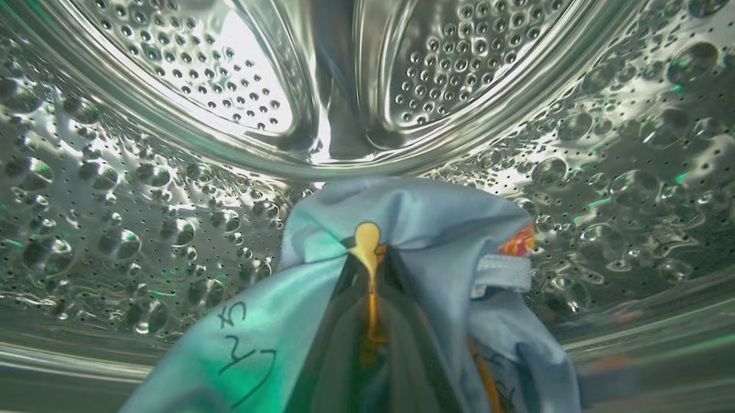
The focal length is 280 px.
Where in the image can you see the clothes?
[436, 229]

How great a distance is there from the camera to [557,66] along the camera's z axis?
0.211m

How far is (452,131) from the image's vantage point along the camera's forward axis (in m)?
0.271

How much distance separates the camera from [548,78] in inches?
8.53

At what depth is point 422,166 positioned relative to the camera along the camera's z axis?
0.945 ft

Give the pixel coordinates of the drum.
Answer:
(144, 218)
